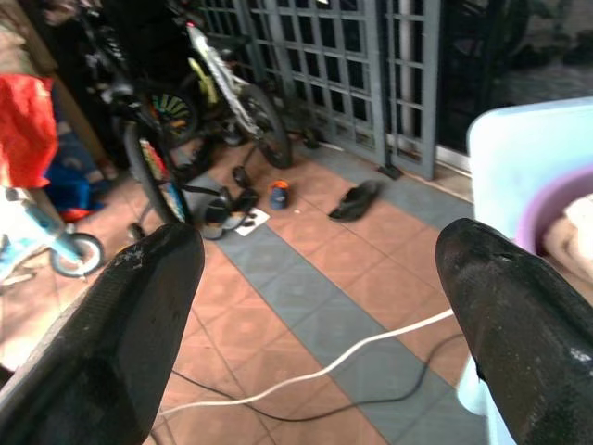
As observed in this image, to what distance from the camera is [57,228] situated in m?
1.230

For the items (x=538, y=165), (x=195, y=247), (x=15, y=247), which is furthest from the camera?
(x=15, y=247)

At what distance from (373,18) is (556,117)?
2.716 feet

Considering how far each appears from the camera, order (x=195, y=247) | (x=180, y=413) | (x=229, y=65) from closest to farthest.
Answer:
(x=195, y=247) < (x=180, y=413) < (x=229, y=65)

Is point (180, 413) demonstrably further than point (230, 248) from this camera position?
No

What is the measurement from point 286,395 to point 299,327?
17.7cm

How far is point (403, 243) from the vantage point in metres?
1.130

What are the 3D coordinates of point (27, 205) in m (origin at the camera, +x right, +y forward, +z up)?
(-0.834, 1.142, 0.060)

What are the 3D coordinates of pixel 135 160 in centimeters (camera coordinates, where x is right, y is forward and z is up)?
(-48.7, 111.5, 19.1)

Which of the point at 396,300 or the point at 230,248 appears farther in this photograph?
the point at 230,248

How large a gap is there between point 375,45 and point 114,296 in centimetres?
124.3

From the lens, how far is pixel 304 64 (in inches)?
58.11

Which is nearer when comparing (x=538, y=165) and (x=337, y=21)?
(x=538, y=165)

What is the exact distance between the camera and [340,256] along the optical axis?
114.6 cm

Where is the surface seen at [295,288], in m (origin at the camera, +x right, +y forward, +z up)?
(-0.011, 1.094, -0.187)

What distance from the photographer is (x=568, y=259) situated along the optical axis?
348 mm

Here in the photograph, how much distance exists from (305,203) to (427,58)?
604mm

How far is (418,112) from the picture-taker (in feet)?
4.088

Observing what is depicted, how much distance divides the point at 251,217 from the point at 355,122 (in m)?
0.531

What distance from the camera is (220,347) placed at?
39.72 inches

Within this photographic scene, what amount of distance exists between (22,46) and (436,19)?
146.9 centimetres

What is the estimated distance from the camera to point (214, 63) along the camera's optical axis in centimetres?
154.8

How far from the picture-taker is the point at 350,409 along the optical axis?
2.744 feet
